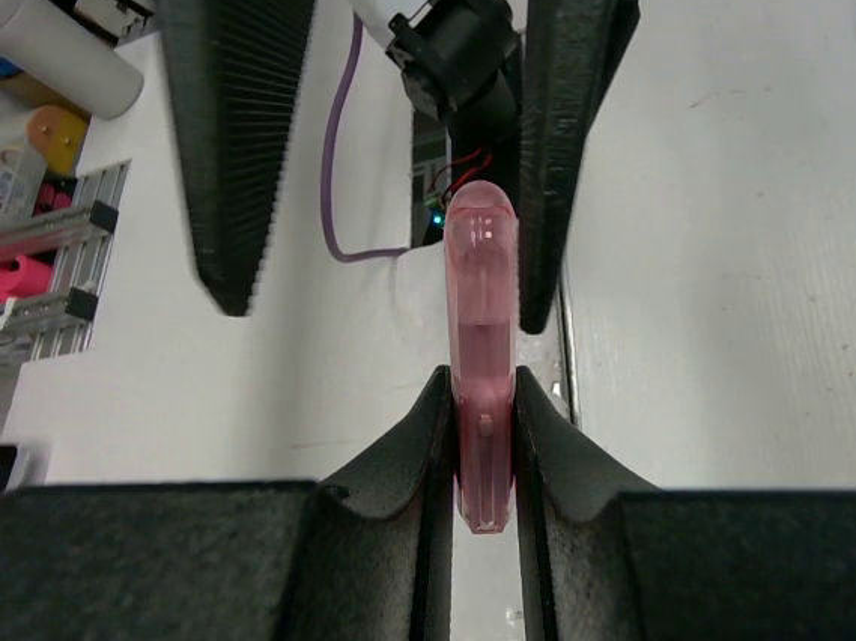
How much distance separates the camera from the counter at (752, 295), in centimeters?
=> 40.4 cm.
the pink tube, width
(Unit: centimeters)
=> 1.3 cm.
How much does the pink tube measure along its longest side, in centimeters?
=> 7.4 cm.
